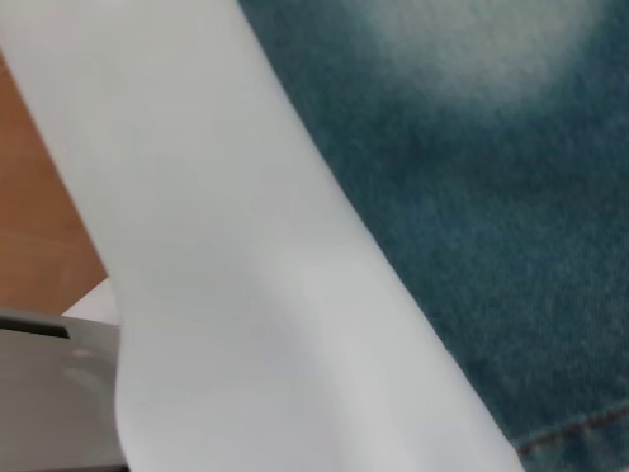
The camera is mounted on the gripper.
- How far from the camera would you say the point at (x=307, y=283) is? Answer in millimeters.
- 268 millimeters.
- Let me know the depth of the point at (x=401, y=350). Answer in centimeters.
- 25.0 centimeters.
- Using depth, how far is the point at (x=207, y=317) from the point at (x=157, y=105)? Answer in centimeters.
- 9.0 centimeters.
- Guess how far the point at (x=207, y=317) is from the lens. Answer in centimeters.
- 28.1 centimeters.
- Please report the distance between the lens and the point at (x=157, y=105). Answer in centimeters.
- 31.0 centimeters.
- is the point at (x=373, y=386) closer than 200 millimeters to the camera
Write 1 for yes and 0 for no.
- 0
